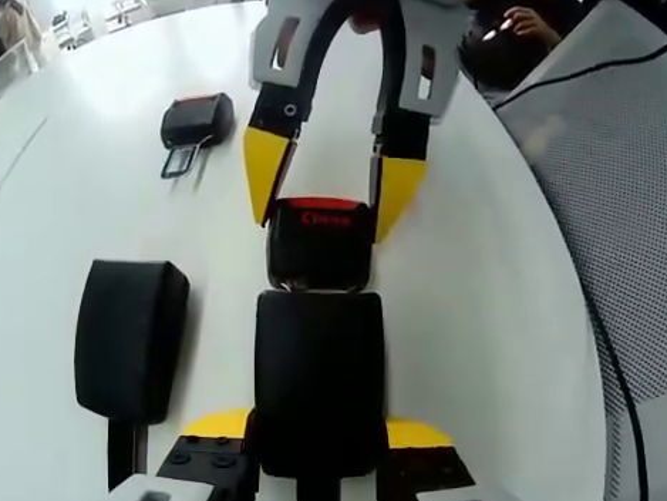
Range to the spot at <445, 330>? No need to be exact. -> About 14 centimetres
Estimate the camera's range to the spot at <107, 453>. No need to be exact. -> About 9 centimetres
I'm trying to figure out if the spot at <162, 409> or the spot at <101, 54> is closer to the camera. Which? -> The spot at <162, 409>
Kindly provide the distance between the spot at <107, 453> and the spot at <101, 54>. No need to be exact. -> About 58 centimetres
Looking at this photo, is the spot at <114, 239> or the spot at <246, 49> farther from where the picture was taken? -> The spot at <246, 49>
